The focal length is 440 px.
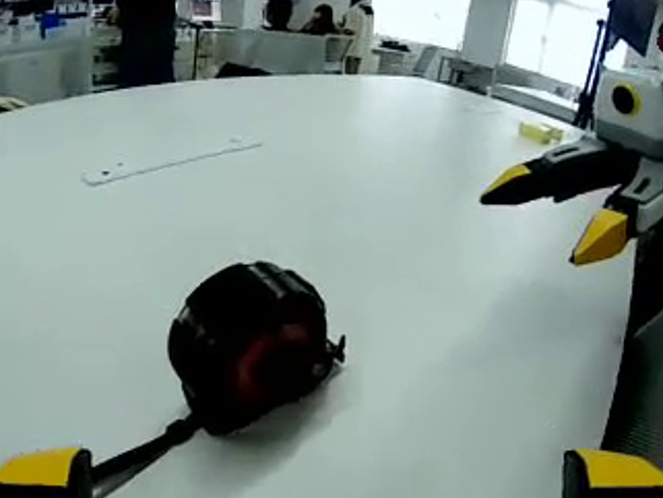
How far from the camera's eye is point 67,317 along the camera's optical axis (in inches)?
10.99

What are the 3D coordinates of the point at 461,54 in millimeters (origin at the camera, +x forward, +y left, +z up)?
(5511, -1810, 2754)

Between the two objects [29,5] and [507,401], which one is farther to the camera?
[29,5]

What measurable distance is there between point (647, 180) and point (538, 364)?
6.59 inches

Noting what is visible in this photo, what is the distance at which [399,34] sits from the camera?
5.980 meters

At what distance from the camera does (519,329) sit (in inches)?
13.44

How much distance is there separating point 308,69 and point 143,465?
2071 mm

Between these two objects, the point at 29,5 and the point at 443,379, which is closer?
the point at 443,379

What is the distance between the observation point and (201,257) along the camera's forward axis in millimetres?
376

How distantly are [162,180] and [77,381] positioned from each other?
331mm

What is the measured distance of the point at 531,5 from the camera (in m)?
4.805

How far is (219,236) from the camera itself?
41.1cm

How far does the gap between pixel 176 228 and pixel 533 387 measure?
351 mm

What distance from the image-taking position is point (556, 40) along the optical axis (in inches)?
186.17

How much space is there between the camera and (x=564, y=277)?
431 mm

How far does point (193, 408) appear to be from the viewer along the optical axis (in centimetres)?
22.6

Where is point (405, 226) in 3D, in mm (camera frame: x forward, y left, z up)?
(485, -83, 26)

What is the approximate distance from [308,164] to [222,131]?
20.4cm

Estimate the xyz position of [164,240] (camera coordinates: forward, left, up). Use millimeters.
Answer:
(390, 158, 8)

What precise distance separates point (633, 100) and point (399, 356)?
10.36 inches

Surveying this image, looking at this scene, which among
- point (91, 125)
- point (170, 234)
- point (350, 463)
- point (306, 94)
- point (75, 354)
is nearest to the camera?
point (350, 463)

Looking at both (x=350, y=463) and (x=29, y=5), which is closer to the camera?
(x=350, y=463)

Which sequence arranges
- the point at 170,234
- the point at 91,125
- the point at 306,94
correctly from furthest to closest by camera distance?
the point at 306,94, the point at 91,125, the point at 170,234
